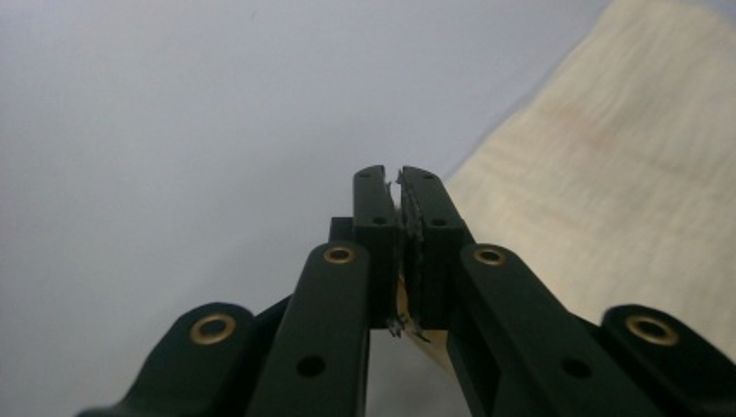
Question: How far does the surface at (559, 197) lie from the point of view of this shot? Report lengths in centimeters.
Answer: Approximately 16.7 cm.

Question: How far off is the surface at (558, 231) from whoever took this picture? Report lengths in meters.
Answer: Maybe 0.157 m.

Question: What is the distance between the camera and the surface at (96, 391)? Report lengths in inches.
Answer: Roughly 4.6 in.

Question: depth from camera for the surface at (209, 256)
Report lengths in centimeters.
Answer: Approximately 14.3 cm.

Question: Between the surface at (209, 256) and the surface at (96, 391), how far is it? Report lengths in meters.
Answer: 0.053 m or so.

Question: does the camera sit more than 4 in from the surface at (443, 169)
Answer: yes

